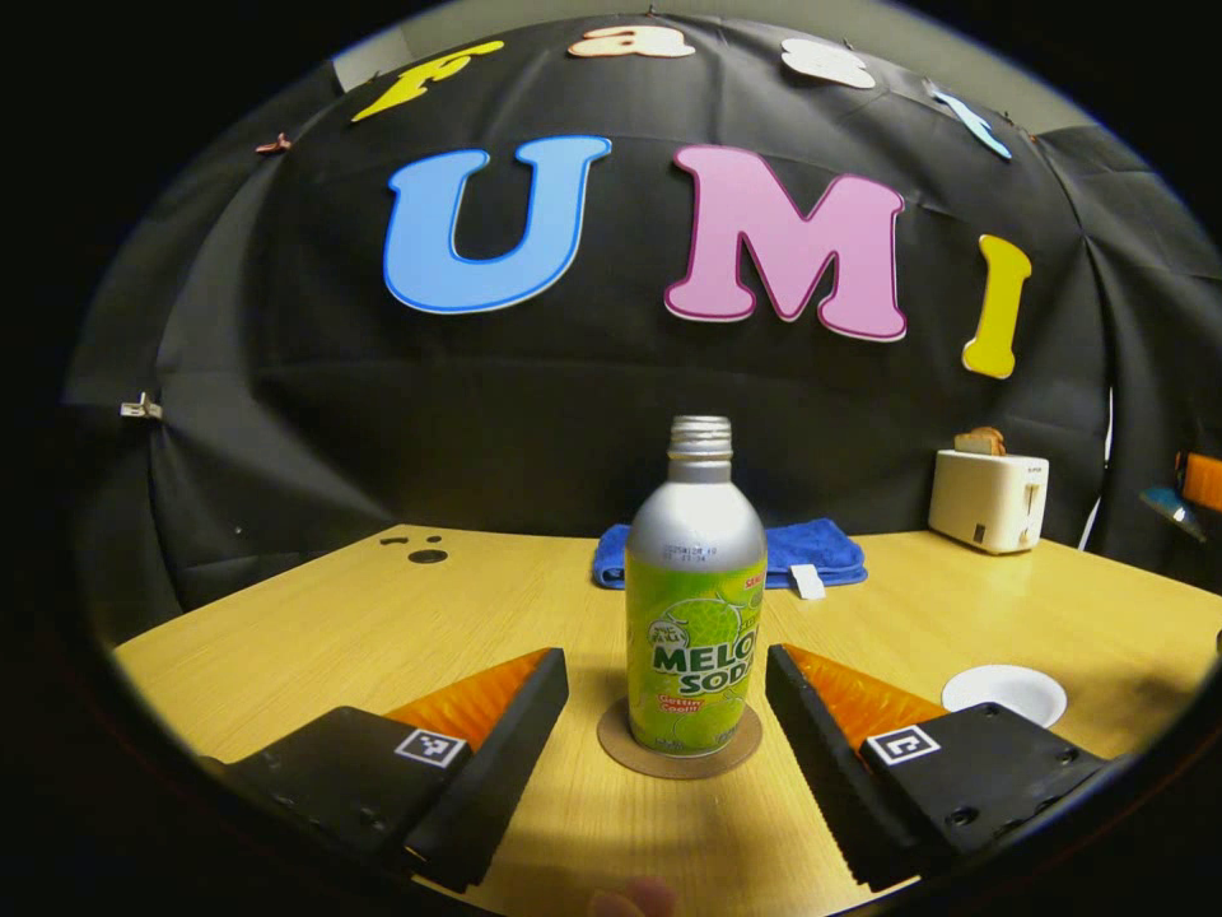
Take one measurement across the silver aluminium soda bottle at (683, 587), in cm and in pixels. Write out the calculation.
Real size ≈ 5.5 cm
Edges: (625, 587), (764, 587)
Size in the image = 764 - 625 = 139 px
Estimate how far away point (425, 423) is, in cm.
46.6
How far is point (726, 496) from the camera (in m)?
0.158
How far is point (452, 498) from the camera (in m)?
0.506
